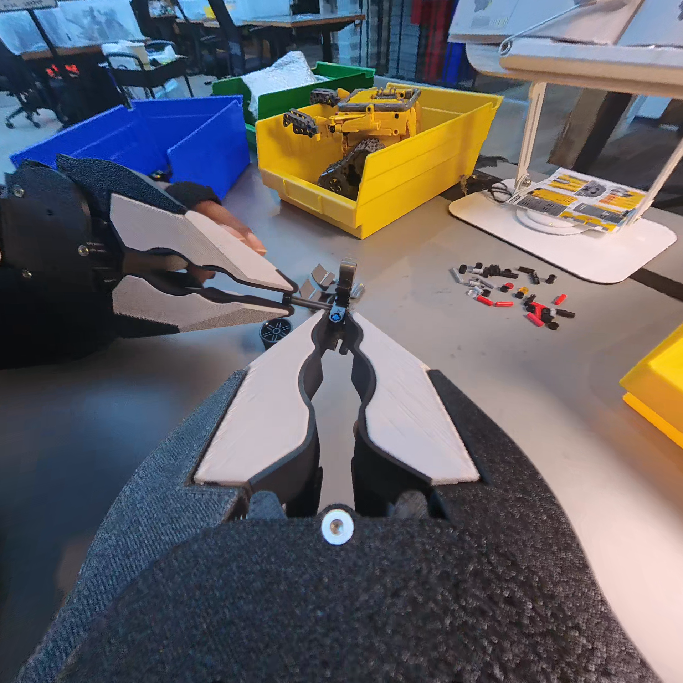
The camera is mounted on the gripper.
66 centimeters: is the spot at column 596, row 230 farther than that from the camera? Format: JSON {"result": false}
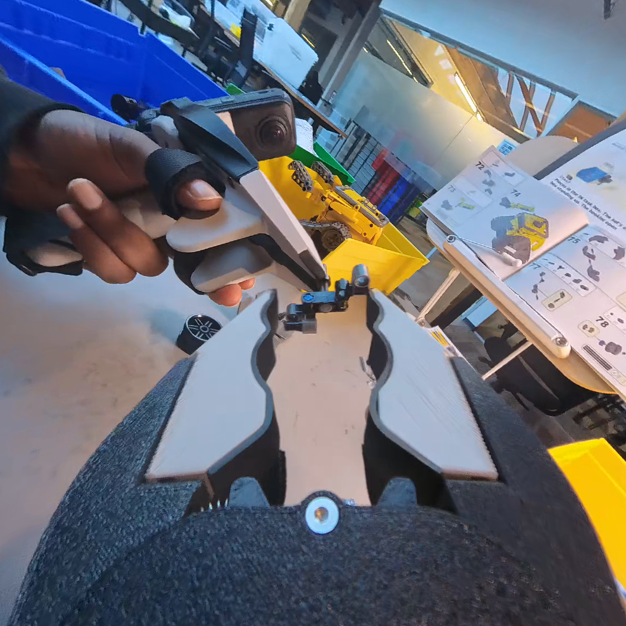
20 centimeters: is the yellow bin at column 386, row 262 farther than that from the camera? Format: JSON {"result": true}
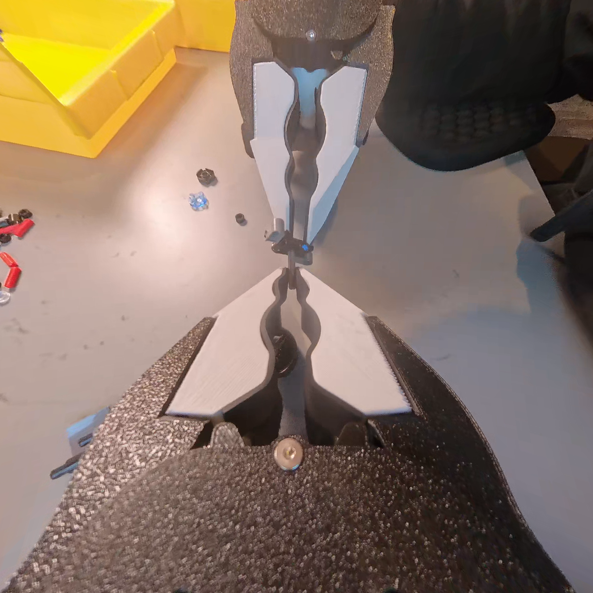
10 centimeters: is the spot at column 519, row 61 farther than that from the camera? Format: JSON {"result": true}
